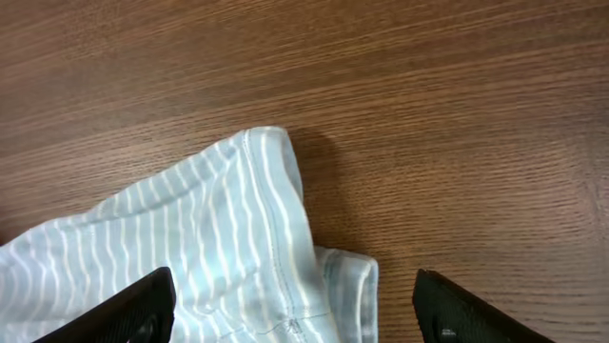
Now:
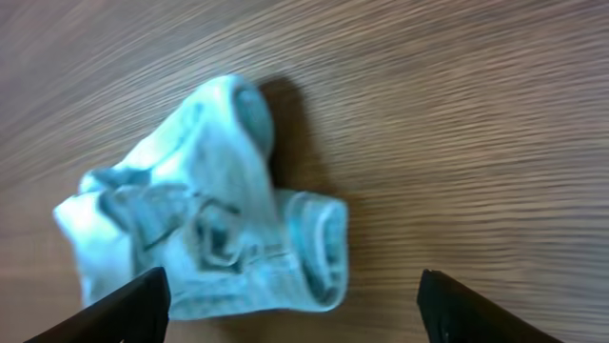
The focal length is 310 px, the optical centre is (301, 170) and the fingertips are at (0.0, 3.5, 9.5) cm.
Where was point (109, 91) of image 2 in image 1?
[41, 155]
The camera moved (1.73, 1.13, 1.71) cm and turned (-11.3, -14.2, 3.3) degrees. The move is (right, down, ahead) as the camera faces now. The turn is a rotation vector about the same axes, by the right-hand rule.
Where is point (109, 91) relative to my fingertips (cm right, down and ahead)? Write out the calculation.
Match in image 1: (41, 155)
Lens distortion: small
Without the rotation = (41, 155) rotated by (11.3, 14.2, -3.3) degrees = (145, 110)
Disparity in x = 145 - 109 = 36 px
Pixels from centre = 145 - 301 = -156 px
Depth = (focal length * move right - pixels from centre * move ahead) / disparity = (310 * 1.73 - (-156) * 1.71) / 36 = (536.3 - (-266.76)) / 36 = 803.06 / 36 = 22.3 cm
Right of the camera: about -14.0 cm
Down from the camera: about -5.7 cm
From the fingertips = (right, down, depth) - fingertips = (-14.0, -5.7, 22.3) - (0.0, 3.5, 9.5) = (-14.0, -9.2, 12.8) cm
Between the fingers? no
